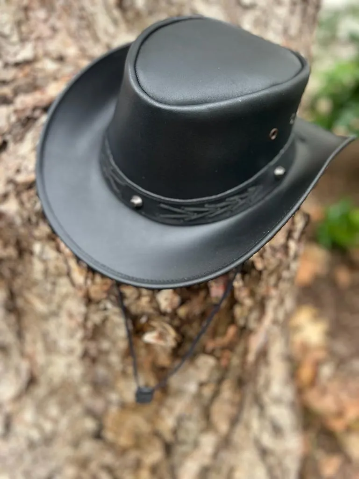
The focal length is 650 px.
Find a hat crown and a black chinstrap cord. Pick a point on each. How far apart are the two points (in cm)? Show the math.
Hat crown: pixel (202, 107), depth ≈ 56.0 cm
Black chinstrap cord: pixel (150, 392), depth ≈ 74.5 cm
Gap in the image plane ≈ 29.2 cm
Depth gap = 74.5 - 56.0 = 18.5 cm
Straight-line distance = √(gap in the image plane² + depth gap²) = √(29.2² + 18.5²) = 34.6 cm
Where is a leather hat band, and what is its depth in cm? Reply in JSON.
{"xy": [197, 205], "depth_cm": 62.3}
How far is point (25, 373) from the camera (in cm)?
83.4
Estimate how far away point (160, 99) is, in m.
0.568
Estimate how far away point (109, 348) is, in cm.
78.4
